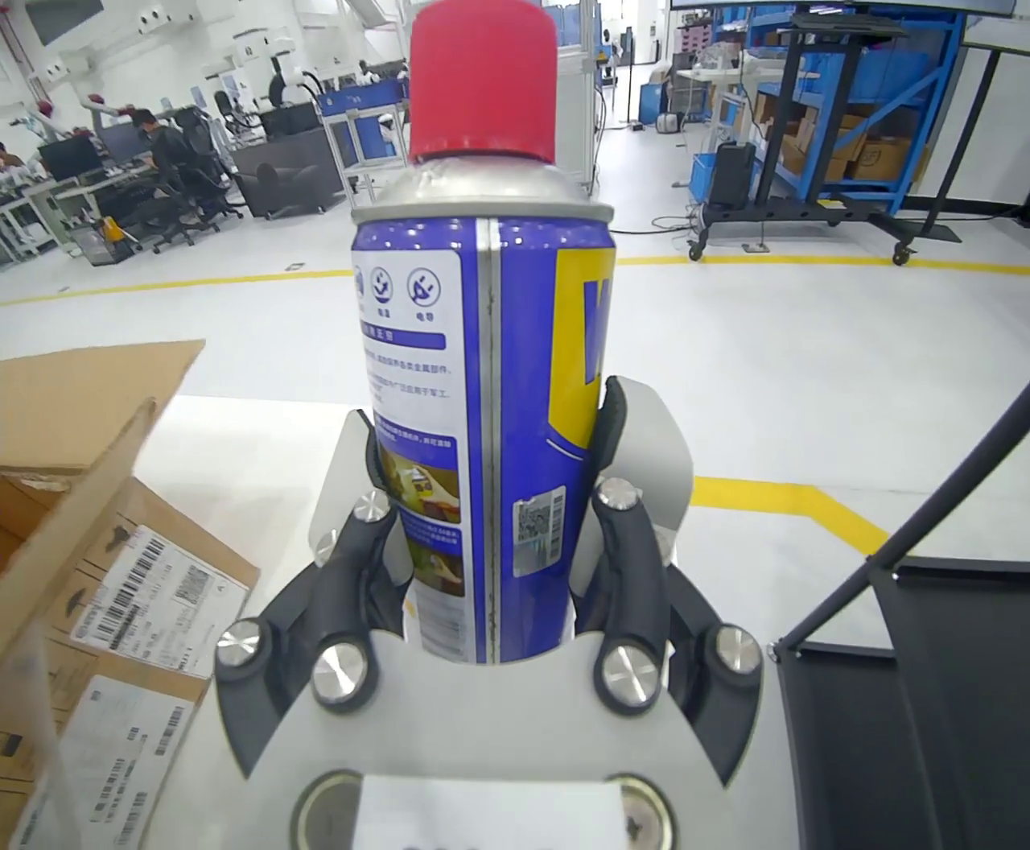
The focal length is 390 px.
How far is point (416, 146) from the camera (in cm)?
8.2
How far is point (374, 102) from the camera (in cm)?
272.3
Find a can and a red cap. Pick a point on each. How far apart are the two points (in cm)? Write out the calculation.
Can: pixel (484, 264), depth ≈ 7.2 cm
Red cap: pixel (484, 60), depth ≈ 7.3 cm
Gap across the image ≈ 4.2 cm
Depth gap = 7.3 − 7.2 = 0.1 cm
Total distance = √(gap across the image² + depth gap²) = √(4.2² + 0.1²) = 4.2 cm
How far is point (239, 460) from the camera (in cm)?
47.1
